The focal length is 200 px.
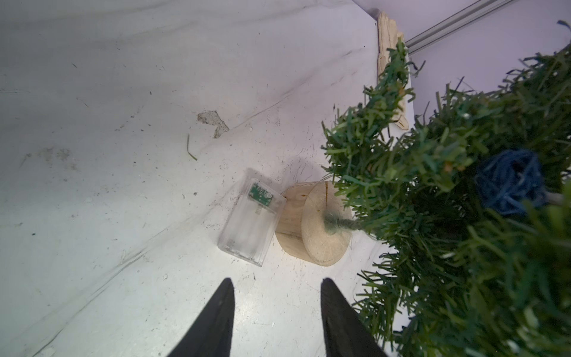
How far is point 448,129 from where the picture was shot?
8.6 centimetres

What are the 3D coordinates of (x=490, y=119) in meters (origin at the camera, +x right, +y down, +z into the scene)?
(0.089, -0.022, 0.085)

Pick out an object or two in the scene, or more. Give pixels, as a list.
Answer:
- clear plastic battery box (251, 221)

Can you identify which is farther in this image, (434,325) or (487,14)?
(487,14)

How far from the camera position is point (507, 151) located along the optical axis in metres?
0.08

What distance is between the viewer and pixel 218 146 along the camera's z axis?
0.713ft

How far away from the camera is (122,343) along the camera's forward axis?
0.516 feet

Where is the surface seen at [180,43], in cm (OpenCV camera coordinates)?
(-10.1, -12.5, 20.2)

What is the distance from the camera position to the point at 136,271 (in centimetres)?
16.6

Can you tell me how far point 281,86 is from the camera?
27.9 cm

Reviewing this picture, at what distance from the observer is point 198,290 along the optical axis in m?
0.19

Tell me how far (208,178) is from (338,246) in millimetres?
171

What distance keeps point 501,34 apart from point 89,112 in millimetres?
823

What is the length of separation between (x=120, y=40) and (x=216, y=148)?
115mm

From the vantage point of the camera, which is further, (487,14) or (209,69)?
(487,14)

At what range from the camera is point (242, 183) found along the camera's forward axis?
0.23 m

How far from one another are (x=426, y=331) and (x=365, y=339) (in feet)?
0.28

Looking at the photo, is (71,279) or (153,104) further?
(153,104)
